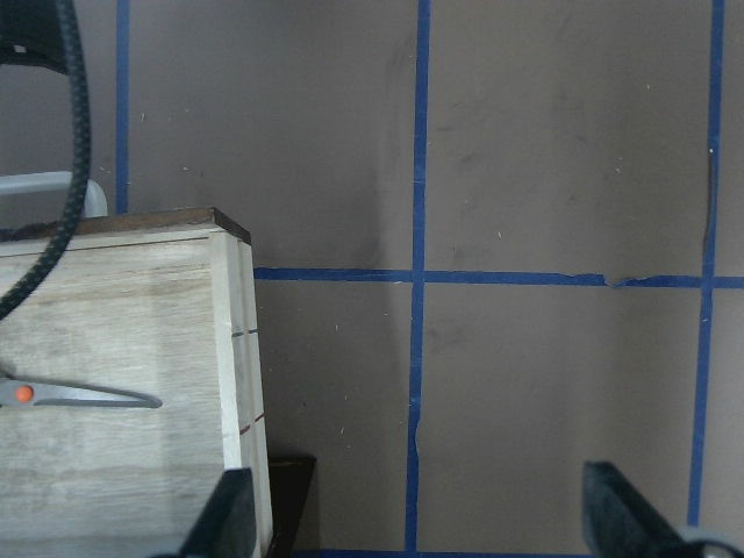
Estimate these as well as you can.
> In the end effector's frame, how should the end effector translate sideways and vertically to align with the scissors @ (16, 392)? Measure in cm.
23.4cm to the left and 2.8cm down
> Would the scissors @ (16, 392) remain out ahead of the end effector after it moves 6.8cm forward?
yep
